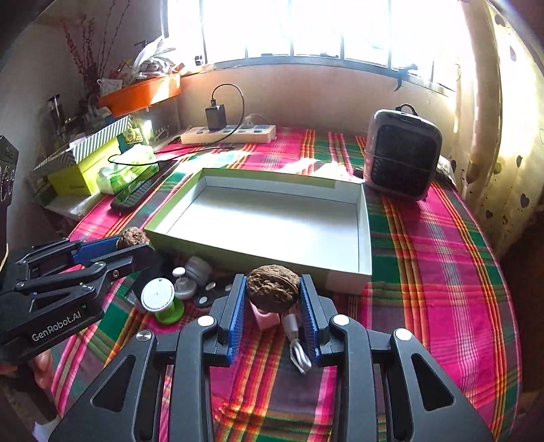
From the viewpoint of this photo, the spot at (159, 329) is 162 mm away.
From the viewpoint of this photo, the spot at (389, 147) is 249 mm away.
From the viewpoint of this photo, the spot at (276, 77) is 487 mm away.
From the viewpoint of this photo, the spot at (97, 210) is 314 mm away.
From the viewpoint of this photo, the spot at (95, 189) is 373 mm away.
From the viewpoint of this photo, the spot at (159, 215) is 235 mm away.
